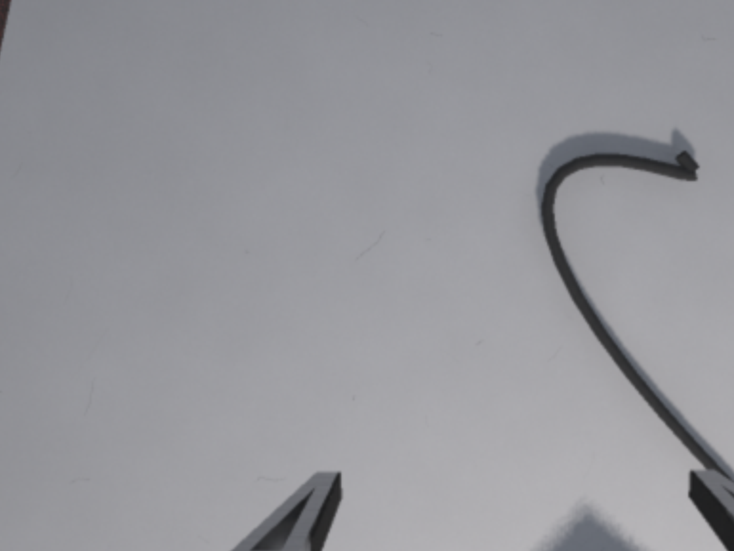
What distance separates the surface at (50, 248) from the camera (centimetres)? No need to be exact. about 24 cm
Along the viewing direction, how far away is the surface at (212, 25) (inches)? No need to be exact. about 9 in
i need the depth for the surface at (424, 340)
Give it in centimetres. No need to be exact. about 22 cm
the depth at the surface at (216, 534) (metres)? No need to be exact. about 0.25 m
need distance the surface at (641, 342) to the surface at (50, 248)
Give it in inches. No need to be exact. about 10 in
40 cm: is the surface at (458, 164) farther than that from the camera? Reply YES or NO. NO
